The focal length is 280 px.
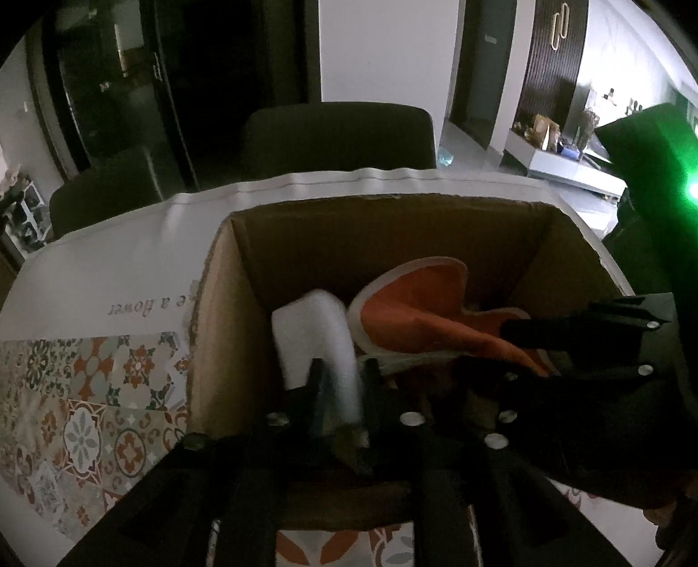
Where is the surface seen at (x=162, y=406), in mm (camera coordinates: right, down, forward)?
(-186, 121, 209)

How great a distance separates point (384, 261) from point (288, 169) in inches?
14.50

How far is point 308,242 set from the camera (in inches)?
6.55

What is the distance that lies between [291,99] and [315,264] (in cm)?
131.7

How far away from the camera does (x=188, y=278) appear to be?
0.311 meters

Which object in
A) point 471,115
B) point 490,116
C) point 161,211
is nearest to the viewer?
point 161,211

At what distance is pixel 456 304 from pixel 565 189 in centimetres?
281.5

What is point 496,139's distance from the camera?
2.143 metres

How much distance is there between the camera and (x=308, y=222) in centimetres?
15.6

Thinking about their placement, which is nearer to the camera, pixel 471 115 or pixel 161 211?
pixel 161 211

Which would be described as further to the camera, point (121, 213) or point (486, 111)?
point (486, 111)

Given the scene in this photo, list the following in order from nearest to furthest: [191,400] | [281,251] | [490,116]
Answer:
1. [191,400]
2. [281,251]
3. [490,116]

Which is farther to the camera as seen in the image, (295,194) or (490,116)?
(490,116)

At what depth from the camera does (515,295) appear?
22.7 cm

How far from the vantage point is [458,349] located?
0.461 ft

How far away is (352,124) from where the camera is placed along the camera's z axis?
1.472 feet

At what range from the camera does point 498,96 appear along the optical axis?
77.74 inches

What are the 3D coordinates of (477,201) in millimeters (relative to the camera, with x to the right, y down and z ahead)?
(83, -54, 161)

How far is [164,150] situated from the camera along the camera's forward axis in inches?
43.83

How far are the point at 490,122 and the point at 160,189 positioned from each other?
2.969 meters

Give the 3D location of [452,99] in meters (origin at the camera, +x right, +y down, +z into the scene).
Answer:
(1.275, -2.282, 2.682)

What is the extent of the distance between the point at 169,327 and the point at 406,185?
0.411m

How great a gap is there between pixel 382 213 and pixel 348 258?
40 millimetres
